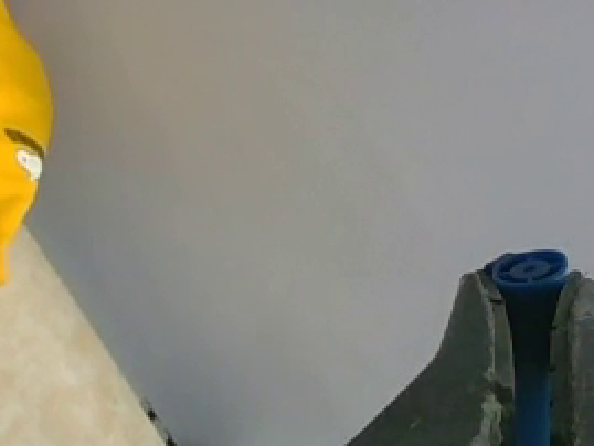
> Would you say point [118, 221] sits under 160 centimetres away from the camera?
yes
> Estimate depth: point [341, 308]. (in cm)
86.5 centimetres
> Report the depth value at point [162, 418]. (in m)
0.926 metres
